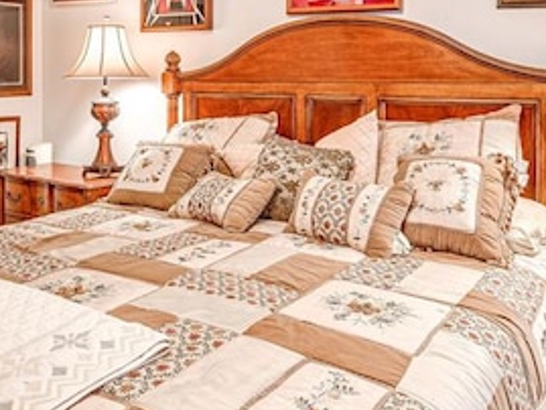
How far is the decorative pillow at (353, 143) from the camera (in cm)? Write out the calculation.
Edges: (373, 110), (372, 183)
True size ≈ 29.6 cm
Size in pixels = √((373 − 372)² + (183 − 110)²) = 73 px
Focal length ≈ 710 px
Distance = focal length × true size ÷ size in pixels = 710 × 29.6 ÷ 73 = 287.9 cm
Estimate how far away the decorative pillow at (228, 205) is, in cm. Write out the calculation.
Edges: (170, 212), (275, 184)
True size ≈ 41.8 cm
Size in pixels = √((275 − 170)² + (212 − 184)²) = 109 px
Distance = focal length × true size ÷ size in pixels = 710 × 41.8 ÷ 109 = 272.3 cm
